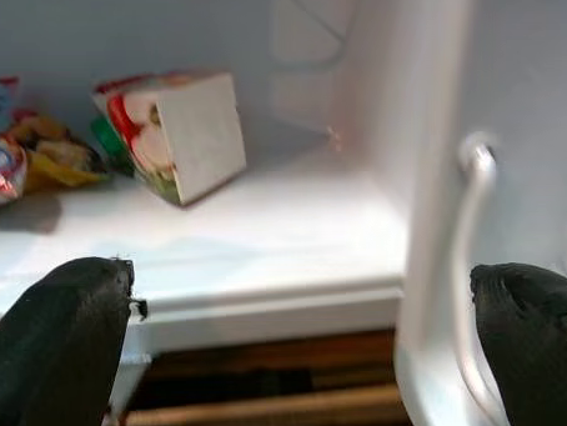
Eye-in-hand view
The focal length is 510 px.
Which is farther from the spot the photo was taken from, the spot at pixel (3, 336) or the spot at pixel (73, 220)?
the spot at pixel (73, 220)

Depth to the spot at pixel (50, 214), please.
about 0.315 meters

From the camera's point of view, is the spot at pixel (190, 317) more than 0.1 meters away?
yes

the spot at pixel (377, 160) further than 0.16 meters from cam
yes

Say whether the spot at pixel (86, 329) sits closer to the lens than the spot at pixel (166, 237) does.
yes

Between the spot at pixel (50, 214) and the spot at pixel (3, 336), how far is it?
about 0.275 meters

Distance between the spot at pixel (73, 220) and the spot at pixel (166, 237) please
about 0.066 meters

